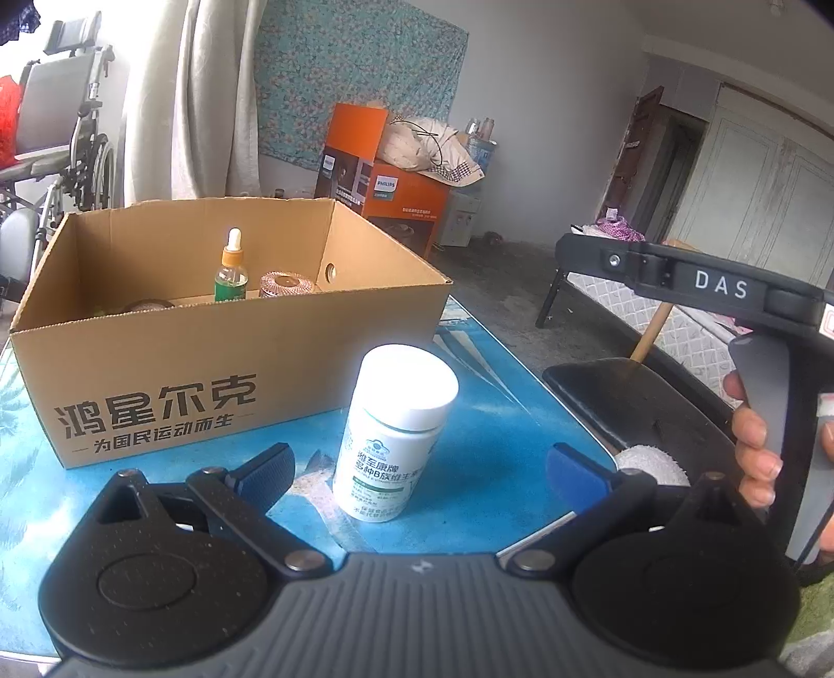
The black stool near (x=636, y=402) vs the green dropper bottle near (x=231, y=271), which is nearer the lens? The green dropper bottle is closer to the camera.
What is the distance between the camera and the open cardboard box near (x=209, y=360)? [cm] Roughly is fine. 21 cm.
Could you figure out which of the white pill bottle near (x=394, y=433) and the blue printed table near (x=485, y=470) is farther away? The more distant is the blue printed table.
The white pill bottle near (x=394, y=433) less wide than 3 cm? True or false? False.
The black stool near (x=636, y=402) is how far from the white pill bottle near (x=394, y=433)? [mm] Estimated: 563 mm.
